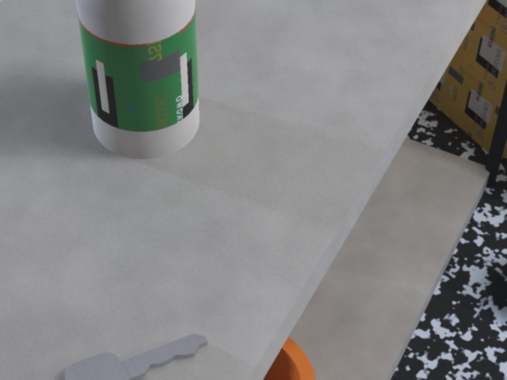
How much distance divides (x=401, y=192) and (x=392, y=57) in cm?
32.1

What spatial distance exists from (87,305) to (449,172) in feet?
1.523

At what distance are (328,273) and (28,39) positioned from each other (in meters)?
0.320

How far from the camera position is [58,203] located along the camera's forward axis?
1.332 feet

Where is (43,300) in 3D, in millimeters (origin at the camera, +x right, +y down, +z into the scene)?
(-73, 38, 376)

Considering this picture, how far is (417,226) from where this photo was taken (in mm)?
755

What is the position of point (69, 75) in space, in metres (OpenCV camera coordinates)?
(-0.077, -0.048, 0.454)

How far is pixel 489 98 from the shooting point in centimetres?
79.6

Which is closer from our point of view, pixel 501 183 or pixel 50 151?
pixel 50 151

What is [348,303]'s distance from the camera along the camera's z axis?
2.329 ft

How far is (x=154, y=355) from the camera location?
0.357m

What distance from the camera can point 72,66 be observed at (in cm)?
45.8

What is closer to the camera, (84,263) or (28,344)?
(28,344)

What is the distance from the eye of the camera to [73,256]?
0.389 meters

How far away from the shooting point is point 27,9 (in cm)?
48.3

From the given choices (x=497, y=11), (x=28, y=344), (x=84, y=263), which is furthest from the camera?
(x=497, y=11)

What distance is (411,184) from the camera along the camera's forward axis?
0.781 m

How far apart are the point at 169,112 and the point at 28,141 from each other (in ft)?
0.202

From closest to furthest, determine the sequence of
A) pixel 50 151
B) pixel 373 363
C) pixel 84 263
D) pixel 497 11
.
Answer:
pixel 84 263 → pixel 50 151 → pixel 373 363 → pixel 497 11

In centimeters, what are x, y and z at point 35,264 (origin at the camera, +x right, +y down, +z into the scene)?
(-7.8, 2.6, 38.6)

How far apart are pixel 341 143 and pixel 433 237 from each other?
0.336 metres

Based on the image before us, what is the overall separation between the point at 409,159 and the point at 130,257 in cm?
44.2

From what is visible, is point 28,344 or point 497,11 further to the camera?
point 497,11
